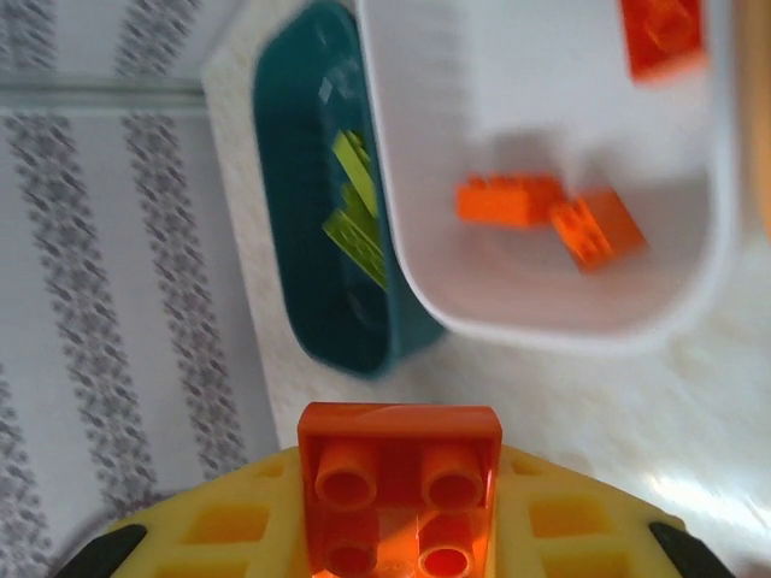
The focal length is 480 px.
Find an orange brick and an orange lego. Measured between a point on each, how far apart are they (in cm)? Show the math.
Orange brick: pixel (507, 201), depth ≈ 23.7 cm
Orange lego: pixel (595, 225), depth ≈ 20.4 cm
Gap across the image ≈ 3.4 cm
Depth gap = 23.7 - 20.4 = 3.3 cm
Total distance = √(gap across the image² + depth gap²) = √(3.4² + 3.3²) = 4.7 cm
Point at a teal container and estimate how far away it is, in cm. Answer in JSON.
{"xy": [354, 325], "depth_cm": 42.0}
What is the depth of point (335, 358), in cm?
37.0
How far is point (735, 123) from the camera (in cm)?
12.9
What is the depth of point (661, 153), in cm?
20.3
